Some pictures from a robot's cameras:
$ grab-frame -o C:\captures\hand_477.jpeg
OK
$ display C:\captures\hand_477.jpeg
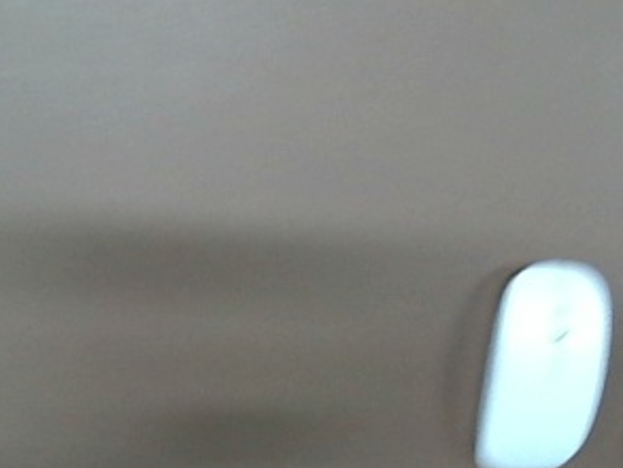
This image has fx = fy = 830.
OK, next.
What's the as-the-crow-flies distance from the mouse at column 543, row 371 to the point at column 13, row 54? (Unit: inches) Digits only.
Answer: 11.5
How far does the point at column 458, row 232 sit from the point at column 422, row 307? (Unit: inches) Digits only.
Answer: 1.6
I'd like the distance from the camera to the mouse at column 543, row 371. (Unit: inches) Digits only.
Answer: 16.5
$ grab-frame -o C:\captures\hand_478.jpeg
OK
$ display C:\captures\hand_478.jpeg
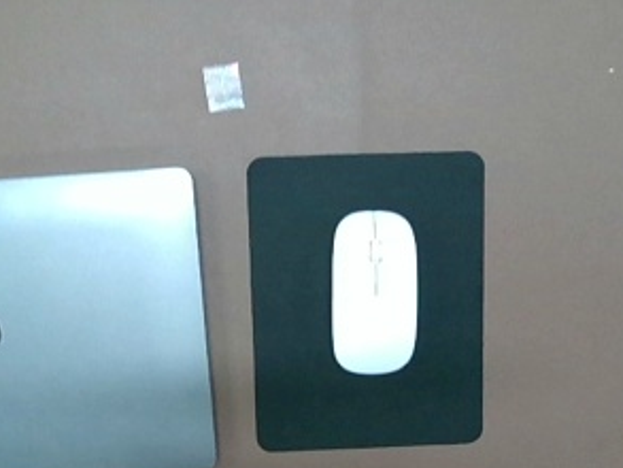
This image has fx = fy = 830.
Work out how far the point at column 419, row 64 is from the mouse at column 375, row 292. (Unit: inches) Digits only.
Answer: 6.1
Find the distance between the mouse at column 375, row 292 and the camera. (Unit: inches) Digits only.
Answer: 22.7
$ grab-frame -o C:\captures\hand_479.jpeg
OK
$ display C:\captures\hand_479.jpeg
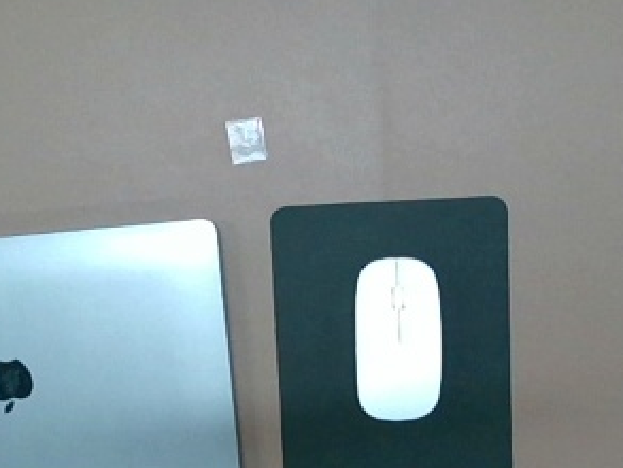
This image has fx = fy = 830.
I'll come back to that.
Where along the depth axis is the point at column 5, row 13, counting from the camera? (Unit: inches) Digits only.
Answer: 22.5
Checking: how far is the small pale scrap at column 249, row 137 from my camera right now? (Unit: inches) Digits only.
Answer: 22.6
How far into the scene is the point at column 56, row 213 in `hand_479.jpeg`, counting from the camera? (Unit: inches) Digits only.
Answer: 22.5
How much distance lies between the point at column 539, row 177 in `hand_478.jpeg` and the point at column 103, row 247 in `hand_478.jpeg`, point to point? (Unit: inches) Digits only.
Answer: 11.9
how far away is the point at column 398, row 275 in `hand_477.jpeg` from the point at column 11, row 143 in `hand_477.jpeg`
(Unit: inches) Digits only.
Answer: 7.5
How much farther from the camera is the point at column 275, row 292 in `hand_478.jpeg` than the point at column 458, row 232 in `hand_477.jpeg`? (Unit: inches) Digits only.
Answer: 6.2
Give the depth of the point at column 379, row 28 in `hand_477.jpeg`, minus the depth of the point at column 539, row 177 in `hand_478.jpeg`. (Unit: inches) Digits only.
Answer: -7.7
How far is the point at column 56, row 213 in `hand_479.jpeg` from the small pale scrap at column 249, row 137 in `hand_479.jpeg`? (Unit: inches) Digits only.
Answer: 5.7
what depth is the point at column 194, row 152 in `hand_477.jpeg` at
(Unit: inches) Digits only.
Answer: 14.9
